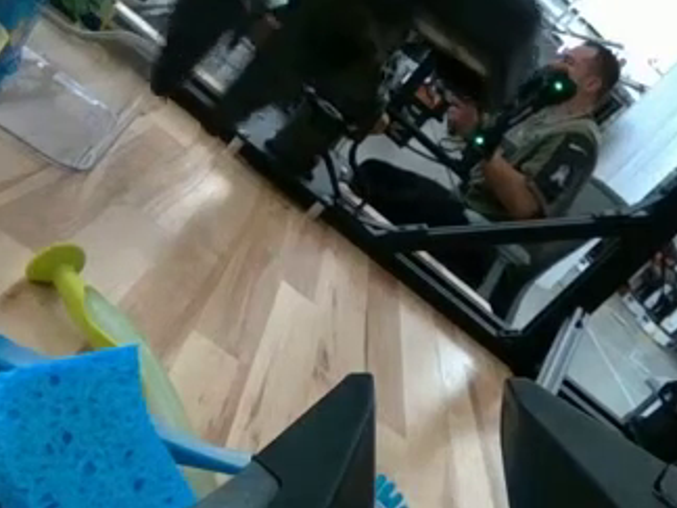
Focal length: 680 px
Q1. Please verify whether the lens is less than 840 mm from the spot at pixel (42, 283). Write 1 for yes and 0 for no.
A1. 1

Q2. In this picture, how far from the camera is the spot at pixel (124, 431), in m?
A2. Somewhere near 0.261 m.

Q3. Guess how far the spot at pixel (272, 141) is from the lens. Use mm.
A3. 757 mm from the camera.

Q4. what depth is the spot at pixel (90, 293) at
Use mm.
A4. It's 345 mm away.

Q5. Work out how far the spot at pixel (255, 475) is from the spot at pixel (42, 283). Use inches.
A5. roughly 11.8 in

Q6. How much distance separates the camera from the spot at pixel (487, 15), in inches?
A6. Close to 9.5 in.

